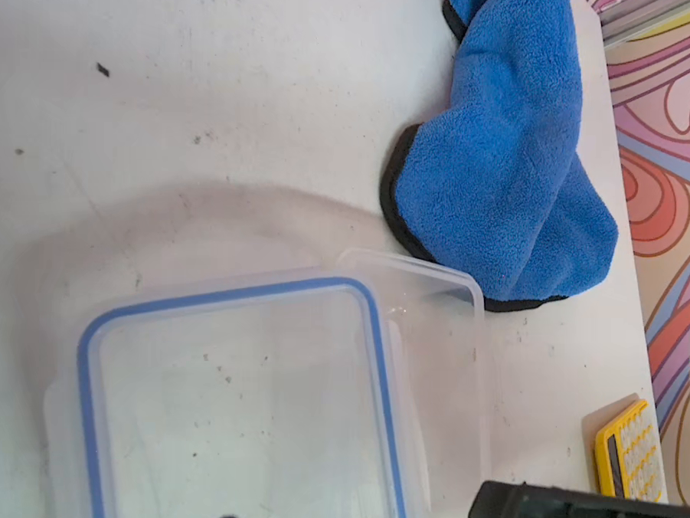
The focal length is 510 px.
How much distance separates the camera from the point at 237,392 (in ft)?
0.681

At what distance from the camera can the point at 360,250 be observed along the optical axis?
0.847 ft

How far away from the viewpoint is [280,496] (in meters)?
0.210

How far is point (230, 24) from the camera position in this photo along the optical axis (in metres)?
0.234

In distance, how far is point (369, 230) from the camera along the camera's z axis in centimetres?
26.5

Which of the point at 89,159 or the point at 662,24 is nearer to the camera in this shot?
the point at 89,159

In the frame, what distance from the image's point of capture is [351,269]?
0.252 meters

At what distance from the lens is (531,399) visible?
334mm

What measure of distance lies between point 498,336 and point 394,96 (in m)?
0.154

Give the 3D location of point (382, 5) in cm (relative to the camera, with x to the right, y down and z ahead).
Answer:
(2.4, -13.8, 30.5)

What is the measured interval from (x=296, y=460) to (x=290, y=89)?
15.1 centimetres

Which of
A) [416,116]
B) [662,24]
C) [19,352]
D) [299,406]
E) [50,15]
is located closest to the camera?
[19,352]

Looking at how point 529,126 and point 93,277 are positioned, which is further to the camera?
point 529,126

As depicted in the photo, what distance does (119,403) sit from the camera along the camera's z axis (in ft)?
0.604

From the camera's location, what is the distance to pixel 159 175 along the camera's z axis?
0.671 ft

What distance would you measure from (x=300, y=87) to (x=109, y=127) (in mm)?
85

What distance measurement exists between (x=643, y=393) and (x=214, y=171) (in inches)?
17.87

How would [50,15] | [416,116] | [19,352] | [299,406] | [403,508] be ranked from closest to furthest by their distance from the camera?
[19,352], [50,15], [299,406], [403,508], [416,116]

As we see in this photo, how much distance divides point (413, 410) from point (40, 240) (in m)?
0.164

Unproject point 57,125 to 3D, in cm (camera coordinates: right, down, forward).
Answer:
(-8.4, -3.9, 18.8)

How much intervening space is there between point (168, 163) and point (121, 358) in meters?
0.065

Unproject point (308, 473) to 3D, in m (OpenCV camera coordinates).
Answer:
(-0.012, 0.081, 0.219)

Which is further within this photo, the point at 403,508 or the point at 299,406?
the point at 403,508
